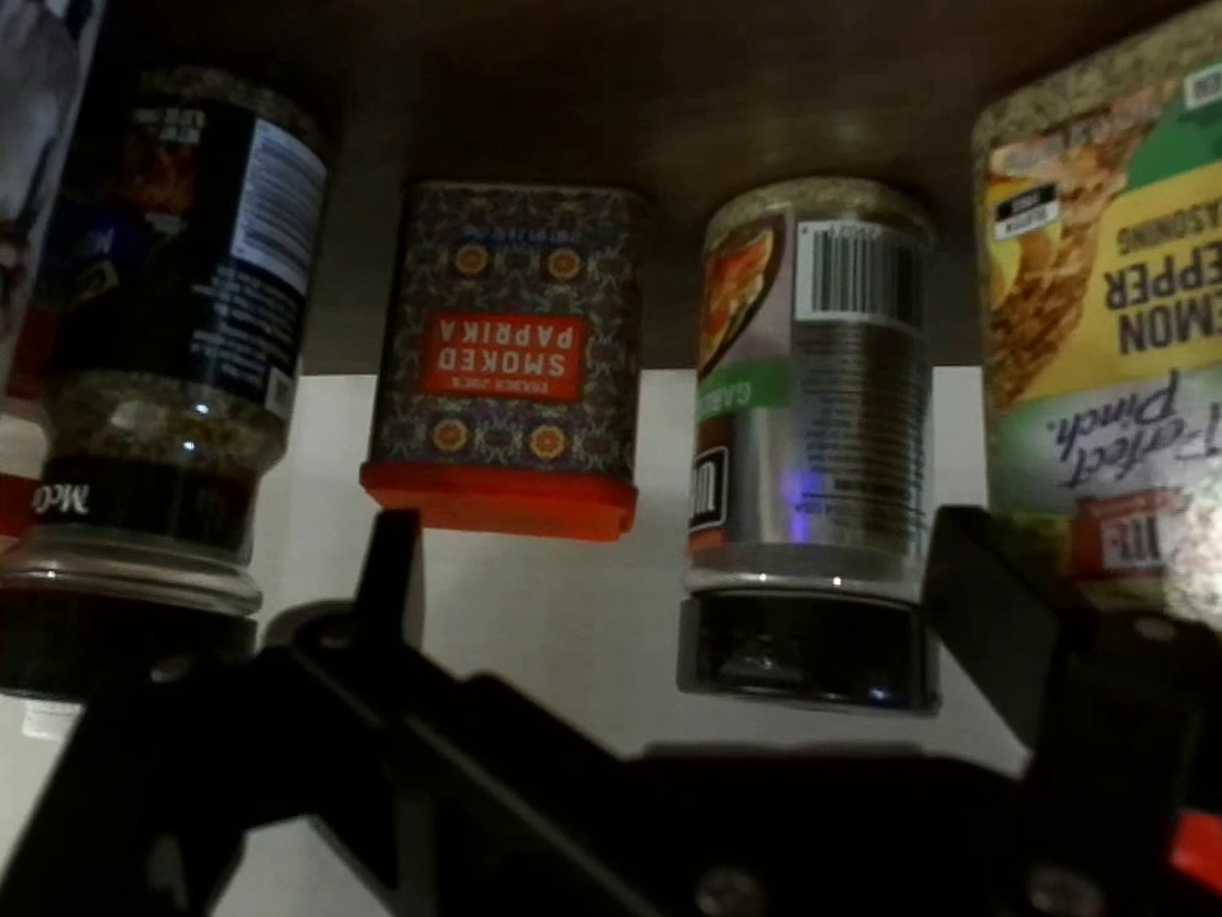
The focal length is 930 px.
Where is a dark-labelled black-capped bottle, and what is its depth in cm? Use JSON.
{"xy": [178, 282], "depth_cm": 18.7}
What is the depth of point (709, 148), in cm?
21.4
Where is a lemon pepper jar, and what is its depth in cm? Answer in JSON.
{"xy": [1139, 282], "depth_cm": 15.6}
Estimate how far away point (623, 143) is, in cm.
21.4
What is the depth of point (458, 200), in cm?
23.1
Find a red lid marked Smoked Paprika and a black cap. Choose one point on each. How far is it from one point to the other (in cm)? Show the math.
Red lid marked Smoked Paprika: at (507, 345), depth ~ 22.0 cm
Black cap: at (807, 652), depth ~ 19.6 cm
Gap in the image plane ~ 9.2 cm
Depth gap = 22.0 - 19.6 = 2.4 cm
Total distance = sqrt(gap in the image plane**2 + depth gap**2) = sqrt(9.2**2 + 2.4**2) = 9.5 cm
